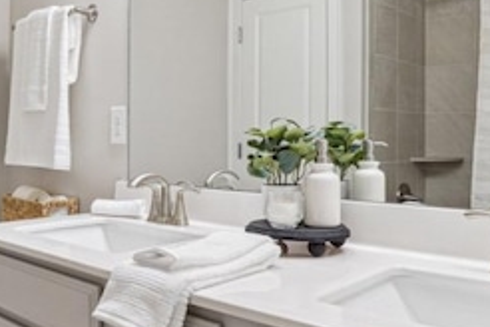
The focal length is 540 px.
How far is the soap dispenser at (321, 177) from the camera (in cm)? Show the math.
Endpoints: (322, 137), (321, 227)
Physical span: about 19.6 cm
Span in pixels = sqrt((322 - 321)^2 + (227 - 137)^2) = 90 px
Depth = focal length * physical span / span in pixels = 540 * 19.6 / 90 = 117.6 cm
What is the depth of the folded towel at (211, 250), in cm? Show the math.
Endpoints: (140, 265), (264, 237)
Physical span: about 23.0 cm
Span in pixels = sqrt((264 - 140)^2 + (265 - 237)^2) = 127 px
Depth = focal length * physical span / span in pixels = 540 * 23.0 / 127 = 97.8 cm
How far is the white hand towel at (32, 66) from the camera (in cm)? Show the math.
Endpoints: (36, 10), (28, 112)
Physical span: about 38.5 cm
Span in pixels = sqrt((36 - 28)^2 + (112 - 10)^2) = 102 px
Depth = focal length * physical span / span in pixels = 540 * 38.5 / 102 = 203.8 cm
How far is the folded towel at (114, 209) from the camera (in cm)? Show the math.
Endpoints: (90, 205), (147, 209)
Physical span: about 17.7 cm
Span in pixels = sqrt((147 - 90)^2 + (209 - 205)^2) = 57 px
Depth = focal length * physical span / span in pixels = 540 * 17.7 / 57 = 167.7 cm
